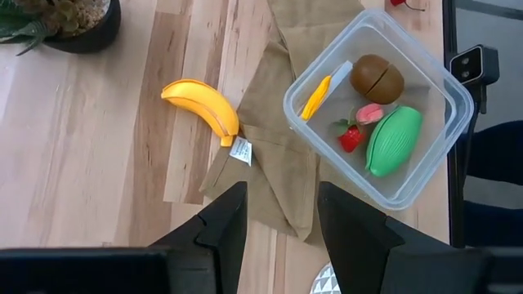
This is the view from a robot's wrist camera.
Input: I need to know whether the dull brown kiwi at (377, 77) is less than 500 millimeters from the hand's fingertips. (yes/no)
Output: yes
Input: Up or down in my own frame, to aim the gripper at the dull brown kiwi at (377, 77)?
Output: up
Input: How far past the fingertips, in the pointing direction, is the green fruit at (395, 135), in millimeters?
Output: 195 millimeters
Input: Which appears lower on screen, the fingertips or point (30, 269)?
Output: point (30, 269)
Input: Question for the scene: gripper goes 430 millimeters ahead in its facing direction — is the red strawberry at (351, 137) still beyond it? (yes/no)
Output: no
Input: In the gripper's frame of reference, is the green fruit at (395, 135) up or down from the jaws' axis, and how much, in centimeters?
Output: down: 3.4 centimeters
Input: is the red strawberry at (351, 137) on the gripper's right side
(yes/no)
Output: yes
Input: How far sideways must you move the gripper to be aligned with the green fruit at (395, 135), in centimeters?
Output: right: 14.1 centimeters
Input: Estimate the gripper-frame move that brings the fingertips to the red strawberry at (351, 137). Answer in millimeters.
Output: right: 93 millimeters, down: 38 millimeters, forward: 200 millimeters
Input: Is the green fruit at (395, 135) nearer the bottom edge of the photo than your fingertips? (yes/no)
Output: no
